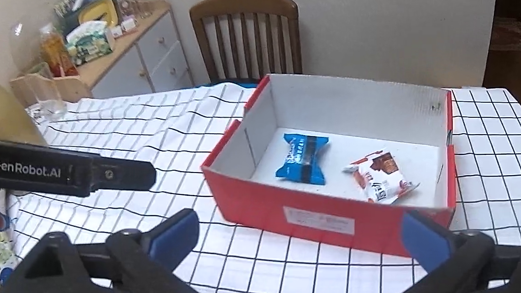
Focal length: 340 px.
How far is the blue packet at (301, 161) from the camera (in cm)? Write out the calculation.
Actual size ≈ 7.0 cm
Edges: (299, 182), (305, 135)
Size in the image = √((305 − 299)² + (182 − 135)²) = 47 px
Distance = focal length × actual size ÷ size in the image = 340 × 7.0 ÷ 47 = 50.6 cm
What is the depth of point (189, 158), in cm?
54.9
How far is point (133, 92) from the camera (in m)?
0.972
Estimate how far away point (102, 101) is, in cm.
72.9
